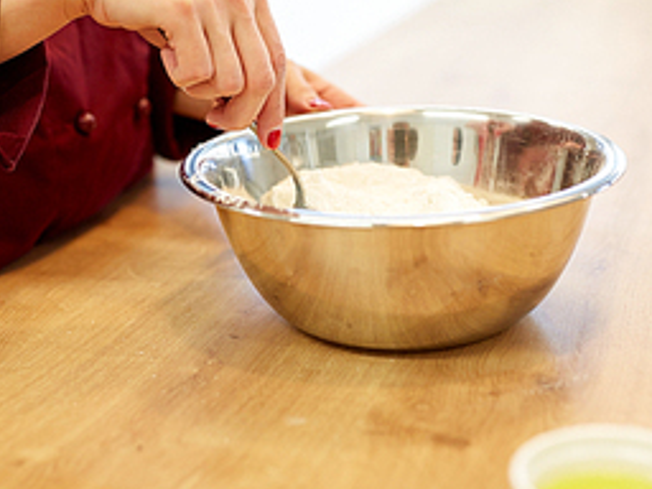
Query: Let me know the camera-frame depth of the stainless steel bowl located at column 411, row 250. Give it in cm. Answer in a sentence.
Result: The camera is separated from the stainless steel bowl located at column 411, row 250 by 92.8 cm.
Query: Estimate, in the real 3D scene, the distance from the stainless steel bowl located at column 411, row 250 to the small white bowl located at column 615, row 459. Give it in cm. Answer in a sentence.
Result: From the stainless steel bowl located at column 411, row 250 to the small white bowl located at column 615, row 459 it is 19.6 cm.
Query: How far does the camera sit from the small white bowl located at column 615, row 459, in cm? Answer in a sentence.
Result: Relative to the camera, the small white bowl located at column 615, row 459 sits at a depth of 77.4 cm.
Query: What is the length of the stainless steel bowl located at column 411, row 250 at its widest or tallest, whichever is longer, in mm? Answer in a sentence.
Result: Based on the photo, the length of the stainless steel bowl located at column 411, row 250 is estimated at 224 mm.
